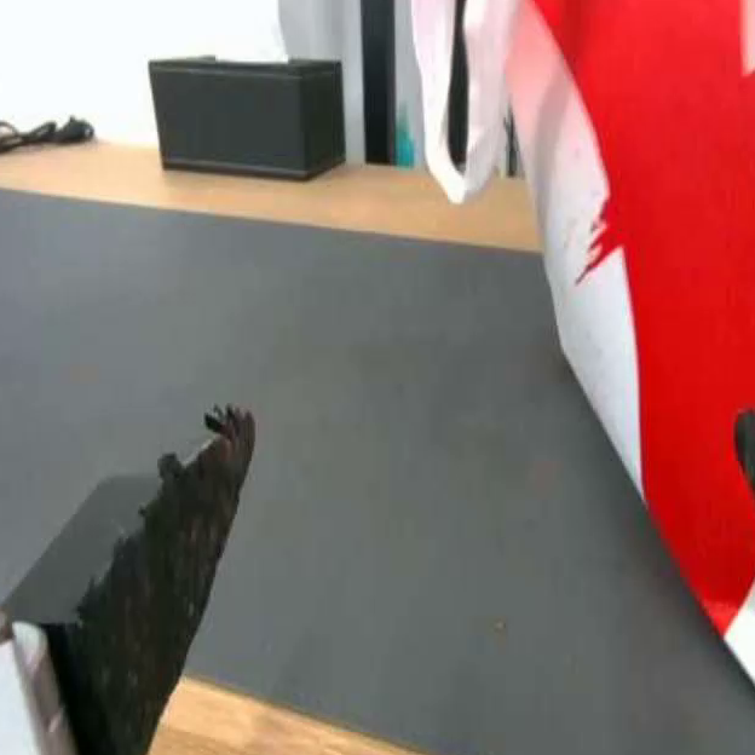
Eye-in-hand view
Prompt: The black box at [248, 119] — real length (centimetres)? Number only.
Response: 22.8

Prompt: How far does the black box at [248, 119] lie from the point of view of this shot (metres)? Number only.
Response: 0.701

